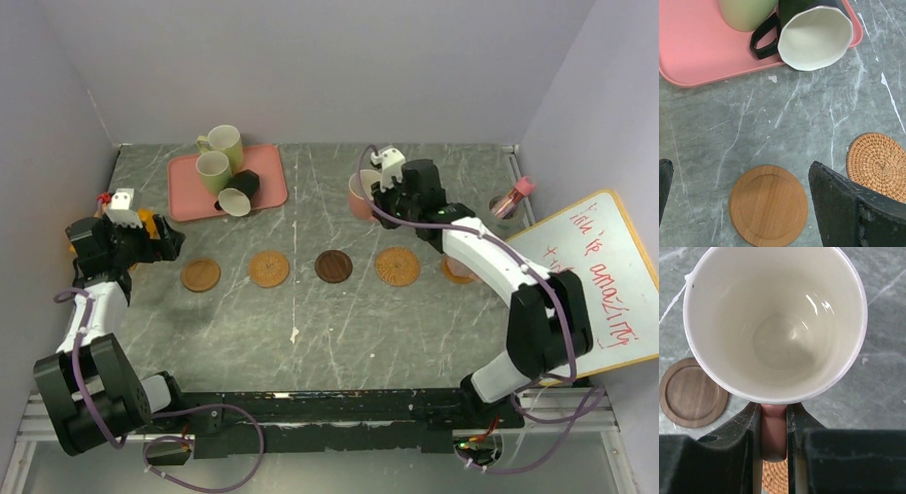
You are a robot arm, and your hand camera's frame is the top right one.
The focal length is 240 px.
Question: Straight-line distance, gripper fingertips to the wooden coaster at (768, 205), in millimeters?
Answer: 136 millimeters.

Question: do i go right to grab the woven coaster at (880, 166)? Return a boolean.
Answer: True

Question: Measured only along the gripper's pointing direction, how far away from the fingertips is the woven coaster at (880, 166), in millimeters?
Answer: 88 millimeters.

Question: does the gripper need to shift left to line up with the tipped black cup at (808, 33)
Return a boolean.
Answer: False

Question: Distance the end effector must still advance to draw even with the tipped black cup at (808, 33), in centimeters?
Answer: 22.0 centimeters.

